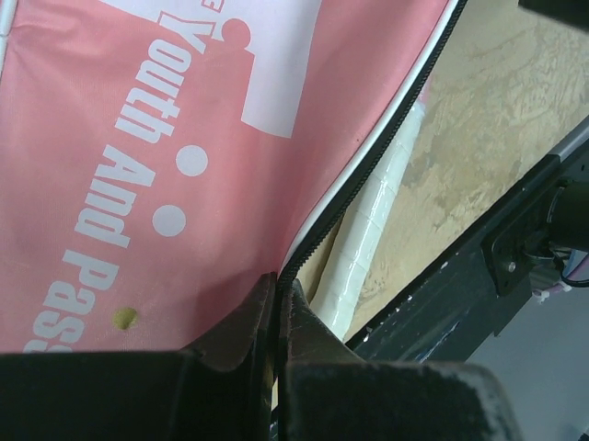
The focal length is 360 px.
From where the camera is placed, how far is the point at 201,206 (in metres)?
0.17

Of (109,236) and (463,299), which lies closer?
(109,236)

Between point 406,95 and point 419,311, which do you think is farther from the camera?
point 419,311

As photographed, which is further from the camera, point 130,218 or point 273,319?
point 130,218

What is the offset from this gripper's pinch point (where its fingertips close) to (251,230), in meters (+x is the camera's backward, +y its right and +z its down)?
(-0.018, -0.014, -0.021)

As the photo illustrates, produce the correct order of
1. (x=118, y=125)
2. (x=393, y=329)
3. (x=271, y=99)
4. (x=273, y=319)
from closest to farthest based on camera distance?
1. (x=273, y=319)
2. (x=118, y=125)
3. (x=271, y=99)
4. (x=393, y=329)

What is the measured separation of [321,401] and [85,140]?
0.16m

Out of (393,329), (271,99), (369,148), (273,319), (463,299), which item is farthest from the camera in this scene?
(463,299)

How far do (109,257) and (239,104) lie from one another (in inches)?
3.61

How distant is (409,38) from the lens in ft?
0.42

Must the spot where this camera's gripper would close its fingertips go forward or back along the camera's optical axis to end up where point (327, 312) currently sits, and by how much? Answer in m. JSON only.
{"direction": "forward", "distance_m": 0.063}

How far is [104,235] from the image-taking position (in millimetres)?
158

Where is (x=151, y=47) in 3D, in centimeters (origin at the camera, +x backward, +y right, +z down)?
(-15.1, -6.3, -7.5)

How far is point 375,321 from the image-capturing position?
267mm

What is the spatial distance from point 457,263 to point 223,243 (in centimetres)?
21.3

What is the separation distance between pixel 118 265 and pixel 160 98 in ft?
0.25

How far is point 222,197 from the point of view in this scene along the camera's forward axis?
0.553ft

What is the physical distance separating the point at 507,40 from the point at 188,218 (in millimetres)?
273

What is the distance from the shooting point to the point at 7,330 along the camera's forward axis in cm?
14.7

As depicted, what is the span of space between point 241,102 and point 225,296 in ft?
0.30

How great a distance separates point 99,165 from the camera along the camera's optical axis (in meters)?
0.15

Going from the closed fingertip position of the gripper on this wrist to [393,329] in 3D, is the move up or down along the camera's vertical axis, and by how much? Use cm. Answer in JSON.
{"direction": "down", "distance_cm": 5.7}

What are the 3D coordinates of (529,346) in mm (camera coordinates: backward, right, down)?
(-399, 258, 139)

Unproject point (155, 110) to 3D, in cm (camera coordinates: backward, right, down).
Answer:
(-15.5, -6.3, -4.9)

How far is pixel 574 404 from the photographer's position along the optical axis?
522 mm

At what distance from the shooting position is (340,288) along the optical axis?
21.1 centimetres

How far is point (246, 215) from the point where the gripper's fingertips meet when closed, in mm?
39
